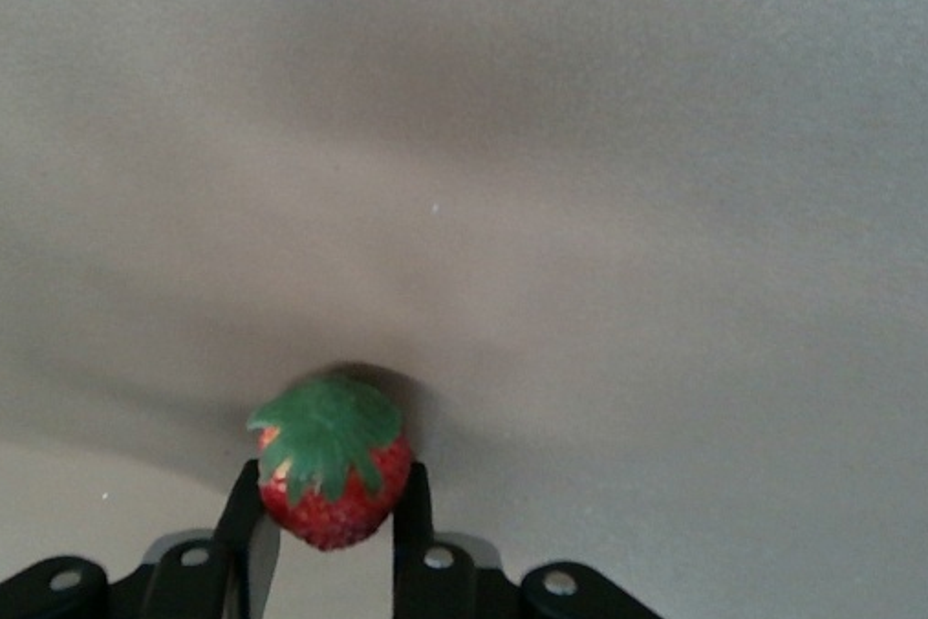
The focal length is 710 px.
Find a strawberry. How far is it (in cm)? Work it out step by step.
Location: (334, 445)
Endpoints: (308, 379), (356, 541)
Apparent span = sqrt((356 - 308)^2 + (541 - 379)^2) = 169 px
Physical span: about 3.2 cm
Distance from the camera = focal length * physical span / apparent span = 710 * 3.2 / 169 = 13.4 cm
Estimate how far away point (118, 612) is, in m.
0.111
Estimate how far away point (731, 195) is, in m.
0.120
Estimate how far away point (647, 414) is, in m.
0.144
